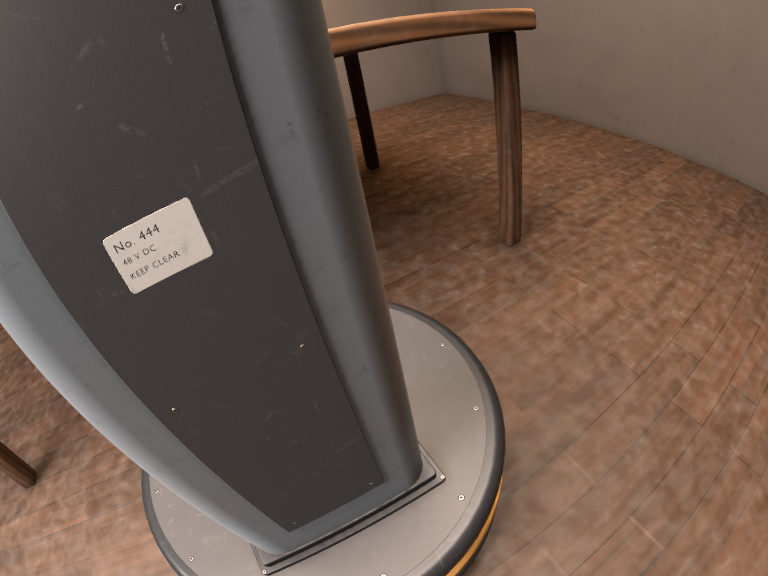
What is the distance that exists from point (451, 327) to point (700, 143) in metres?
1.818

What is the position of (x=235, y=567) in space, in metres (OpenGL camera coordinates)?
(-0.186, -0.350, -0.374)

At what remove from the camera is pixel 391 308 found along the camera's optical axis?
2.322 ft

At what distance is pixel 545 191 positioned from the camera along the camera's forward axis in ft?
4.892

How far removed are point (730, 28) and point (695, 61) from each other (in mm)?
290

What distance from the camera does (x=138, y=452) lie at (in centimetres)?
20.8

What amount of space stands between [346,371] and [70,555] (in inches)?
39.77

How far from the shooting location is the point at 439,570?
1.164ft

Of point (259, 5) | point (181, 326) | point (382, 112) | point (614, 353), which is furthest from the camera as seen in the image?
point (382, 112)

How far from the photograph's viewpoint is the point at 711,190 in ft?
4.344

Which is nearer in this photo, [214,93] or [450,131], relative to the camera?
[214,93]

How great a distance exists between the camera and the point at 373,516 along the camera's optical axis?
41.0 cm

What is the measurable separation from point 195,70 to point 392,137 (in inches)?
93.83

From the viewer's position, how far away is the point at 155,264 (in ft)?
0.527

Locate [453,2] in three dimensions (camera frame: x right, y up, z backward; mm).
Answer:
(566, 2324, -2535)

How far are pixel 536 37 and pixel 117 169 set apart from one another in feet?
9.206

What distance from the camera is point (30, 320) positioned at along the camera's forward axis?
0.446ft

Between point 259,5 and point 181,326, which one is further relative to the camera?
point 181,326

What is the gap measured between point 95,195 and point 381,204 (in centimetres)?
152.2

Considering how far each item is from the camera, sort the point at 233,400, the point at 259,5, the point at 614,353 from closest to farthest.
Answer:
the point at 259,5 → the point at 233,400 → the point at 614,353

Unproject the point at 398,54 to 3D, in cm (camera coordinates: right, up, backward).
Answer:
(12.2, 195.7, -285.2)

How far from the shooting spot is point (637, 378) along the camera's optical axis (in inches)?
29.75

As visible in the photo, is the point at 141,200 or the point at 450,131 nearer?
the point at 141,200
